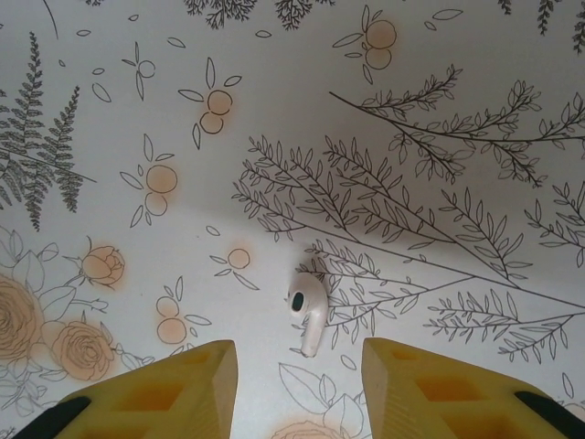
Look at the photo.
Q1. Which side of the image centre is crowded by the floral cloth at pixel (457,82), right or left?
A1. right

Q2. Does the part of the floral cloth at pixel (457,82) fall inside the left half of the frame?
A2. no

